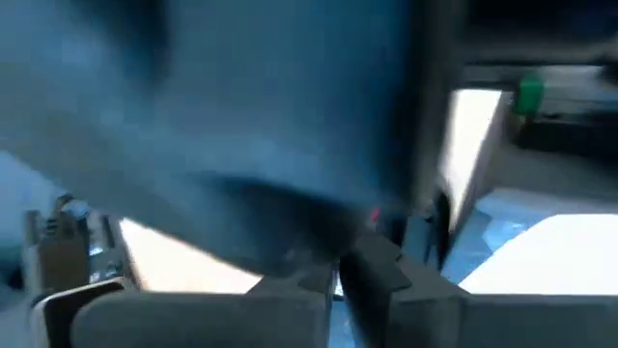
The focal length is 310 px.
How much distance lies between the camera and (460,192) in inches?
4.92

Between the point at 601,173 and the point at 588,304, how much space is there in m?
0.041

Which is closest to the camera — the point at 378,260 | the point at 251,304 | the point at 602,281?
the point at 251,304

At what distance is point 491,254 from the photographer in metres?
0.096

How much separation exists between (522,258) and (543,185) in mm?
66

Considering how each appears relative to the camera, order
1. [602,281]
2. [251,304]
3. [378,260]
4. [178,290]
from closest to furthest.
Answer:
[251,304] < [378,260] < [602,281] < [178,290]

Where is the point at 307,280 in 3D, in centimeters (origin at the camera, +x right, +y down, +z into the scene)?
(0.0, 2.0, 6.1)

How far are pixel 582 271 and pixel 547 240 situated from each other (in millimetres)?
17

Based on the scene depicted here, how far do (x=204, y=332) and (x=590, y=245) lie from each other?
0.463 feet

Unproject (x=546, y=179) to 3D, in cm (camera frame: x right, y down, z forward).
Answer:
(5.3, 0.1, 6.9)

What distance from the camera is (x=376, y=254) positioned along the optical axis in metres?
0.073

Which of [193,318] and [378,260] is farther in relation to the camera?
[378,260]

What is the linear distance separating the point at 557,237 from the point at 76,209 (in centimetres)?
21.9

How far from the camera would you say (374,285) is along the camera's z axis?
6.5 centimetres

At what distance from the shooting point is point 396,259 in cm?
7.0

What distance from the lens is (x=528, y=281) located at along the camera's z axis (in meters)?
0.120

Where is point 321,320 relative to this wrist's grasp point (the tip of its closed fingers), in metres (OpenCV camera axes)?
(-0.009, -0.002, -0.074)

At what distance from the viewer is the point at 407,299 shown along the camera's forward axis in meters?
0.052

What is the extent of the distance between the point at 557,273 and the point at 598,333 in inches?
4.11

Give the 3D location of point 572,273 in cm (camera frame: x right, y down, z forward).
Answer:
(10.0, 3.7, 11.8)

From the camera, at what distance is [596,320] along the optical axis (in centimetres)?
3.5

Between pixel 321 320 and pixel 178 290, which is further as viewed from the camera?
pixel 178 290

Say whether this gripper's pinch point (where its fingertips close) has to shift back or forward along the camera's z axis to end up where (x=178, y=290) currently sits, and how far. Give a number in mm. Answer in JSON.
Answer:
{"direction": "forward", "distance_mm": 39}

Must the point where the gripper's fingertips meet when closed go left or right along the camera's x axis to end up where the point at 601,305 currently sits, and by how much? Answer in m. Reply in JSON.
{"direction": "right", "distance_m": 0.022}

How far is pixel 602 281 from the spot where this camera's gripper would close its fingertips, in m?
0.100

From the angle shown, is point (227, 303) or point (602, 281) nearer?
point (227, 303)

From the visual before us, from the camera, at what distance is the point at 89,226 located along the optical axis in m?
0.158
